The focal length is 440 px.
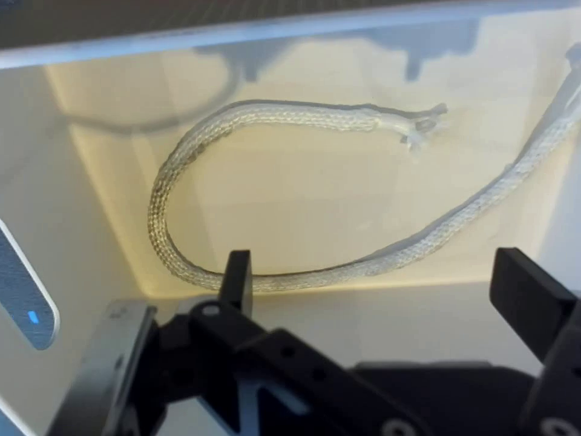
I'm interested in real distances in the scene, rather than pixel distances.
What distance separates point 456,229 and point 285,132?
6.25 inches

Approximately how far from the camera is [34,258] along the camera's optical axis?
288 millimetres

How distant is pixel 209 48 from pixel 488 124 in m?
0.192

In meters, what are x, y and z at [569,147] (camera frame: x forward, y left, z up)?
(0.305, -0.192, 0.049)

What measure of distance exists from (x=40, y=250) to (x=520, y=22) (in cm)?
33.0

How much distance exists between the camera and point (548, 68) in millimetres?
275

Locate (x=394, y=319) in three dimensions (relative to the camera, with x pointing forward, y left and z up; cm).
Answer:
(39.3, -9.2, -9.0)

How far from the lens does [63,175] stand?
12.55 inches

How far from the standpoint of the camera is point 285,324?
40.1cm

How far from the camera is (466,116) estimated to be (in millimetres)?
299

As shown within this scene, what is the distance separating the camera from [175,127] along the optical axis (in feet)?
1.039

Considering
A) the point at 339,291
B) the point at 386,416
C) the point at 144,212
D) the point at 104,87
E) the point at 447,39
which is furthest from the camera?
the point at 339,291

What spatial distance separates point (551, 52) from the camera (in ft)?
0.882

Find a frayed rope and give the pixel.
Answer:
(301,115)

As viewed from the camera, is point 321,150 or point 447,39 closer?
point 447,39

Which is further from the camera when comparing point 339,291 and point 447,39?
point 339,291

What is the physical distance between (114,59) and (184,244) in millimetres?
159

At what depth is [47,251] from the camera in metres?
0.300
